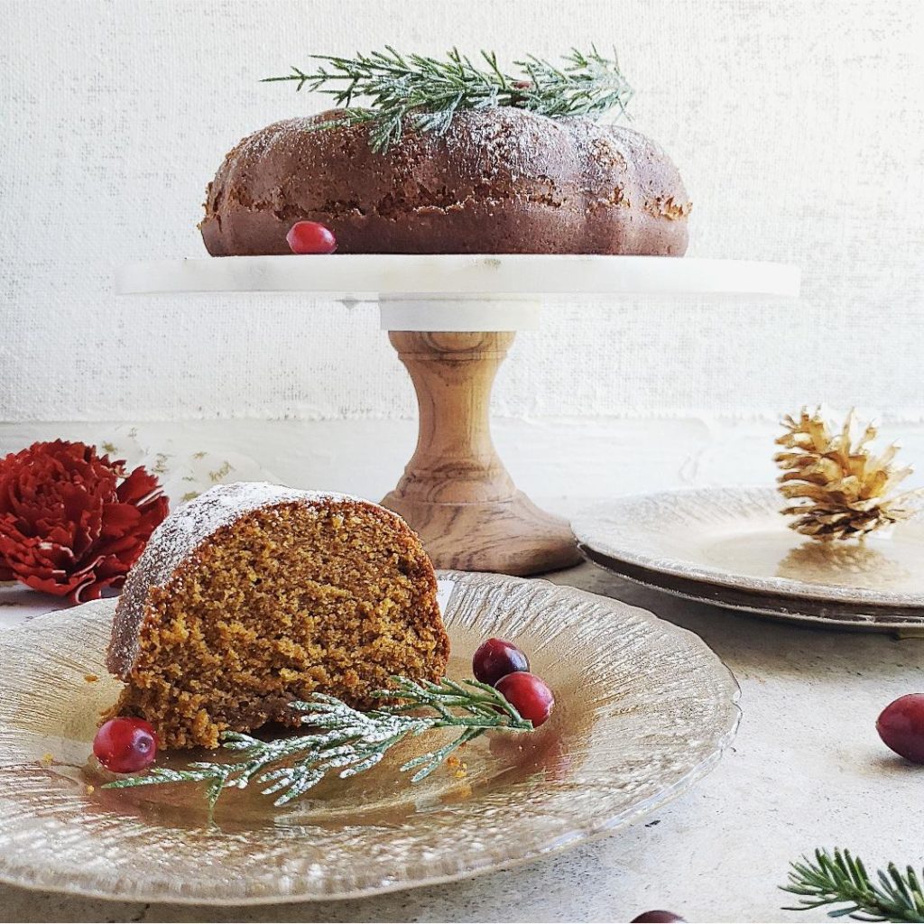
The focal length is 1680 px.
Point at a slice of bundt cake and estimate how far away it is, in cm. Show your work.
Pixel: (272, 611)
Edges: (108, 655), (432, 569)
Size in the image = sqrt((432 - 108)**2 + (655 - 569)**2) = 335 px
True size ~ 10.8 cm
Distance from the camera = focal length * true size / size in the image = 1680 * 10.8 / 335 = 54.2 cm
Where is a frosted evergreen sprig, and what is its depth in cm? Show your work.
Pixel: (347, 739)
Edges: (104, 787), (506, 702)
Size in the image = sqrt((506 - 104)**2 + (787 - 702)**2) = 411 px
True size ~ 12.0 cm
Distance from the camera = focal length * true size / size in the image = 1680 * 12.0 / 411 = 49.1 cm
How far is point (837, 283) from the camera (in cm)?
94.9
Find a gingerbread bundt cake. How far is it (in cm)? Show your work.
Pixel: (451, 188)
Edges: (210, 188), (684, 191)
Size in the image = sqrt((684 - 210)**2 + (191 - 188)**2) = 474 px
True size ~ 18.3 cm
Distance from the camera = focal length * true size / size in the image = 1680 * 18.3 / 474 = 64.9 cm
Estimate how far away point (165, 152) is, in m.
0.898
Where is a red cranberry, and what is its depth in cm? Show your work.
Pixel: (125, 744)
Edges: (93, 745), (156, 744)
Size in the image = sqrt((156 - 93)**2 + (745 - 744)**2) = 63 px
True size ~ 1.9 cm
Distance from the camera = focal length * true size / size in the image = 1680 * 1.9 / 63 = 50.7 cm
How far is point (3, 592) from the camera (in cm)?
73.4
